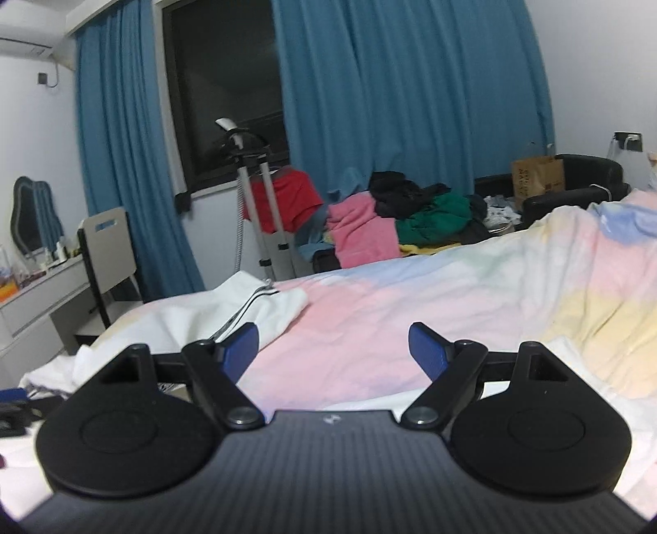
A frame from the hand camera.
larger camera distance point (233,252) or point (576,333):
point (233,252)
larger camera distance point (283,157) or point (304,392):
point (283,157)
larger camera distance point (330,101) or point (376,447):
point (330,101)
